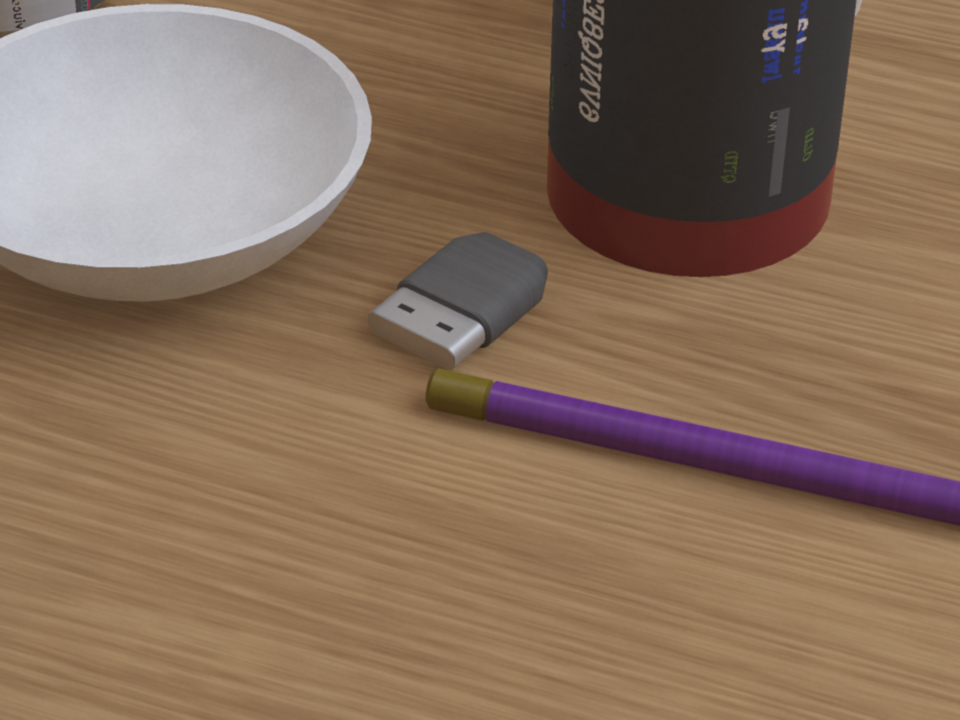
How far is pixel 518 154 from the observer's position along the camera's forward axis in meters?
0.592

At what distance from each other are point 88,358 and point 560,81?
11.6 centimetres

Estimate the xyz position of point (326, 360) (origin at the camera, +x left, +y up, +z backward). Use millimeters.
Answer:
(32, 0, -535)

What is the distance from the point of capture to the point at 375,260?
56.1 cm

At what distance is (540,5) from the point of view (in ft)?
2.104

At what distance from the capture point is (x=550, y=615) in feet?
1.573

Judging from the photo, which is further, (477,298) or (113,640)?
(477,298)

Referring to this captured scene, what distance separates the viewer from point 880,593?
485 mm

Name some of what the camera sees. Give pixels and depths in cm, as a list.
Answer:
- plug (461, 299): 53.6 cm

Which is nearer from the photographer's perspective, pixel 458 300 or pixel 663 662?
pixel 663 662

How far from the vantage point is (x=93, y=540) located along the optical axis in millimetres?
493

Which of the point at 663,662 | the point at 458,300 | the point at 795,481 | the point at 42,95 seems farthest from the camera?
the point at 42,95

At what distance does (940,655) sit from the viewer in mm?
473

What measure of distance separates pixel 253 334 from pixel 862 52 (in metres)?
0.179

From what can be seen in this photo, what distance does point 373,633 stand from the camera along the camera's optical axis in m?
0.475

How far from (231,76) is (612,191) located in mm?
97

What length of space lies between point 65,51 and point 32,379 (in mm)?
92

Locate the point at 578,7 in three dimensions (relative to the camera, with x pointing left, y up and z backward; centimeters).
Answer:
(-2.0, 7.3, -53.2)
